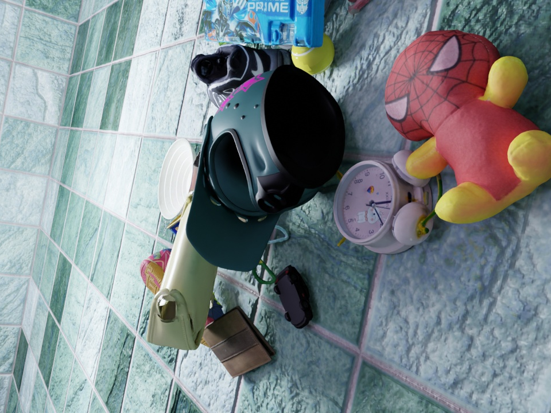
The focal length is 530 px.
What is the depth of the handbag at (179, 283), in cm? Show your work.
Edges: (191, 195), (152, 344)
Actual size ≈ 24.2 cm
Apparent size = √((191 − 152)² + (344 − 195)²) = 154 px
Distance = focal length × actual size / apparent size = 530 × 24.2 / 154 = 83.3 cm
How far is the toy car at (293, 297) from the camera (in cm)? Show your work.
Edges: (283, 269), (305, 326)
Actual size ≈ 9.0 cm
Apparent size = √((305 − 283)² + (326 − 269)²) = 61 px
Distance = focal length × actual size / apparent size = 530 × 9.0 / 61 = 78.2 cm
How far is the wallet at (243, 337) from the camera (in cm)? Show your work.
Edges: (218, 318), (256, 368)
Actual size ≈ 10.2 cm
Apparent size = √((256 − 218)² + (368 − 318)²) = 63 px
Distance = focal length × actual size / apparent size = 530 × 10.2 / 63 = 85.8 cm
